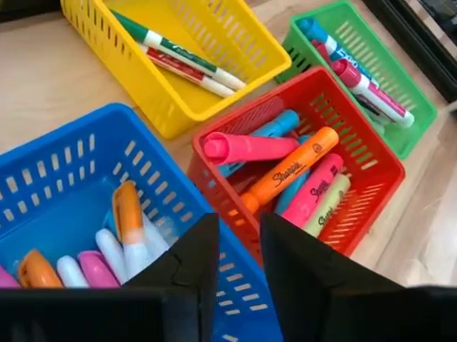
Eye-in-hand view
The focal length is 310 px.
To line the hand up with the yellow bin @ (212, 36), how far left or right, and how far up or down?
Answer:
Left 1.2 centimetres; up 7.7 centimetres.
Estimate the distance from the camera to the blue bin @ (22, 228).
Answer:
16.6 centimetres.
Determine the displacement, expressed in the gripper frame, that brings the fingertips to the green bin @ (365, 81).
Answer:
Right 12.0 centimetres; up 4.0 centimetres; forward 18.2 centimetres.
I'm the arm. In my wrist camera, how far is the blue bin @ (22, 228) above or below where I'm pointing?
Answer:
Down 2.9 centimetres.
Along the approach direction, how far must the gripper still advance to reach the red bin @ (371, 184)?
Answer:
13.8 centimetres.
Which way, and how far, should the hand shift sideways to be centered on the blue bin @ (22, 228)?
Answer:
Left 11.4 centimetres.
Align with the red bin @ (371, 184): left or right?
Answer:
Right.
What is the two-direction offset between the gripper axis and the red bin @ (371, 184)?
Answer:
Right 11.9 centimetres; down 3.9 centimetres.
